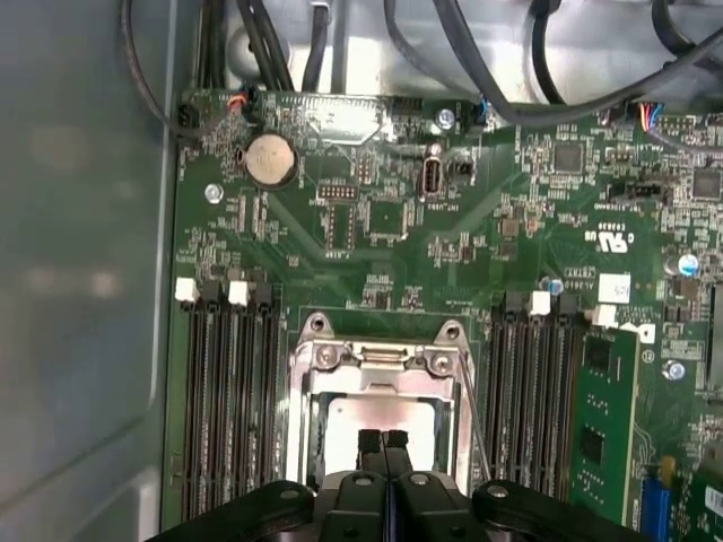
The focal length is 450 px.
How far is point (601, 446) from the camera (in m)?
0.162
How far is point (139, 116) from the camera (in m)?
0.161
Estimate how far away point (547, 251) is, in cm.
18.5
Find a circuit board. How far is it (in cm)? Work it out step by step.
Pixel: (408, 217)
Opposite edges: (170, 309), (712, 321)
Apparent size = √((712 - 170)² + (321 - 309)²) = 542 px
Physical size ≈ 22.5 cm
Depth = focal length · physical size / apparent size = 450 · 22.5 / 542 = 18.7 cm
